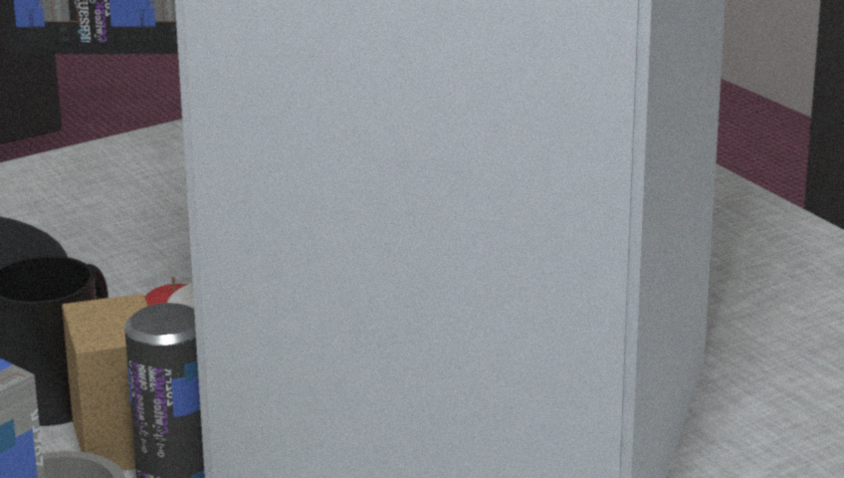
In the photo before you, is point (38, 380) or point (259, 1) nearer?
point (259, 1)

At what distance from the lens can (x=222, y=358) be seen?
1314 mm

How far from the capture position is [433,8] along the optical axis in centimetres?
117.3

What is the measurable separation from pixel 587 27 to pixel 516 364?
0.221 metres

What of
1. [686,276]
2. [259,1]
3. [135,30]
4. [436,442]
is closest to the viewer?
[259,1]

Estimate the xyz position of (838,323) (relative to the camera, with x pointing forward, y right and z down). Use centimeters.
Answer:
(163.1, 32.3, 6.5)

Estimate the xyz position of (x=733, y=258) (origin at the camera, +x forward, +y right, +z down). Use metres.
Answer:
(1.733, 0.257, 0.016)

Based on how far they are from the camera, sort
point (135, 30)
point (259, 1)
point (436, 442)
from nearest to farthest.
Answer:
point (259, 1), point (436, 442), point (135, 30)

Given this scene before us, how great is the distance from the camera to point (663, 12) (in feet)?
3.888

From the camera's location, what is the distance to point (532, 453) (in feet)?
4.202

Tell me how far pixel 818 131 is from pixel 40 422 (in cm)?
111.5

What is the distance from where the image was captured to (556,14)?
1154 mm

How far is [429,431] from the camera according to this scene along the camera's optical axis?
1295mm

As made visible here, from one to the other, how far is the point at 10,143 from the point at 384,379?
9.832 ft

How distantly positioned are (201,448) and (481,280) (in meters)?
0.258

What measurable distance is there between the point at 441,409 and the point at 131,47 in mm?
691

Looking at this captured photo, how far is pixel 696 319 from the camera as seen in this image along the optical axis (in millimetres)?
1498

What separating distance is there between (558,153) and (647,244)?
8.4cm

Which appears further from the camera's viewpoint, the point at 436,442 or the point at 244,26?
the point at 436,442

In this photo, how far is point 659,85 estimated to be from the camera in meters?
1.202

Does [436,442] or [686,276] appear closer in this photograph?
[436,442]

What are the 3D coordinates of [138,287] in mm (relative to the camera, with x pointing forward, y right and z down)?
(1695, -228, 39)

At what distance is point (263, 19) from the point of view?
120.5cm
